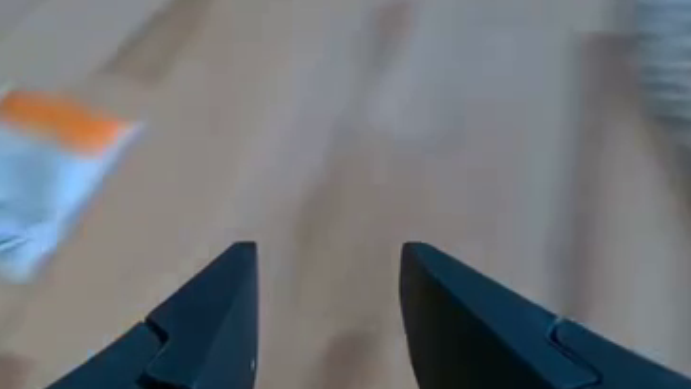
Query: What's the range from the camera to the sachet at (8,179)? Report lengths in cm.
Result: 23
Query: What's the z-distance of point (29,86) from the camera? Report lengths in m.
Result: 0.26
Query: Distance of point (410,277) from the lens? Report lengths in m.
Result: 0.10
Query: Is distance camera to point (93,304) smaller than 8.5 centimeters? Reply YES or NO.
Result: NO
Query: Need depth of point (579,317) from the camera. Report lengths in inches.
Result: 9
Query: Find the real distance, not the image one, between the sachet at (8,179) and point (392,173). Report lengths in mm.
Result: 155
